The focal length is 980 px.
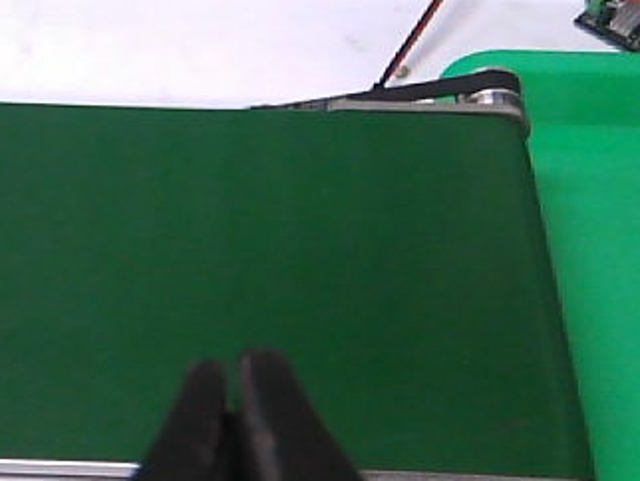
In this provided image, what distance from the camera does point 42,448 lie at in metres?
0.30

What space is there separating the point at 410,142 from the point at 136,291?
122mm

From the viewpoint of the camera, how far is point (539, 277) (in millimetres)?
349

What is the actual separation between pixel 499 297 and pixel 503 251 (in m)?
0.02

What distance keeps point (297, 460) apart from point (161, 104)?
0.40m

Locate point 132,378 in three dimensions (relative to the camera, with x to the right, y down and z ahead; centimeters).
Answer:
(-6.0, 4.4, 31.3)

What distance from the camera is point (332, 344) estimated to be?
327 millimetres

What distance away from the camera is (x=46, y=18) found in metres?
0.50

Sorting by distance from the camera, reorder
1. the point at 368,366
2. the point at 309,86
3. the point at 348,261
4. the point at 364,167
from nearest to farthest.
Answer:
1. the point at 368,366
2. the point at 348,261
3. the point at 364,167
4. the point at 309,86

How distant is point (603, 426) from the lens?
387 millimetres

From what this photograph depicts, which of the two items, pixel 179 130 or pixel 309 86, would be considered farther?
pixel 309 86

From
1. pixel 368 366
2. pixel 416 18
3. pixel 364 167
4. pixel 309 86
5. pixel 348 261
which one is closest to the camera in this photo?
pixel 368 366

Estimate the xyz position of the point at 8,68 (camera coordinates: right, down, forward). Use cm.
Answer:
(-15.8, -8.7, 48.1)

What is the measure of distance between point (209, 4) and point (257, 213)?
20.6 cm

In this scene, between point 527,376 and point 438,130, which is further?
point 438,130

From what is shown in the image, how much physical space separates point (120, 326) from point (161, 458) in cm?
24.1

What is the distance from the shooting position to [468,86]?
1.320ft

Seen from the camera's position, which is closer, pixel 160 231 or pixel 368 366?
pixel 368 366

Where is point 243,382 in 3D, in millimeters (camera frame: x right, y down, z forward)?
(-8, 15, 107)

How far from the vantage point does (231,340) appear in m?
0.33

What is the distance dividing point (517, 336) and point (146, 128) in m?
0.16

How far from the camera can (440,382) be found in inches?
12.66

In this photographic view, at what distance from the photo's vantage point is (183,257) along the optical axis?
0.34 metres
